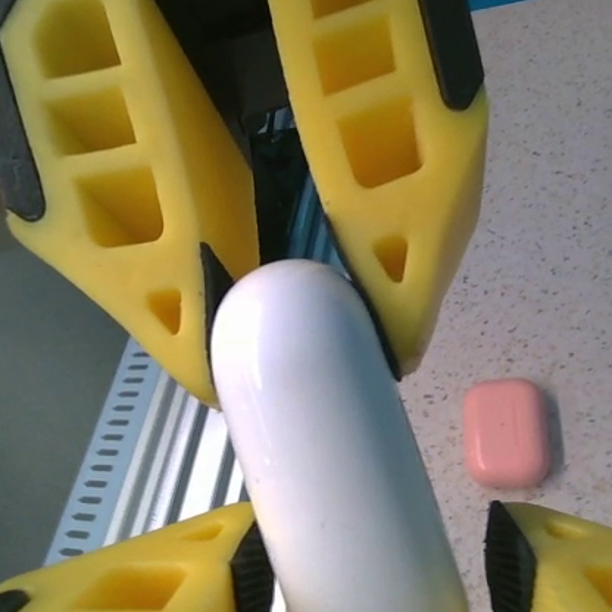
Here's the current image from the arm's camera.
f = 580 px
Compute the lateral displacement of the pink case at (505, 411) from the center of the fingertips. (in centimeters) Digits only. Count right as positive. +6.9
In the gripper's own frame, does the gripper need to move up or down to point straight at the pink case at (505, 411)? down
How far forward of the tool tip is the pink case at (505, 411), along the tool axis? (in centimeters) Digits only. 18.7
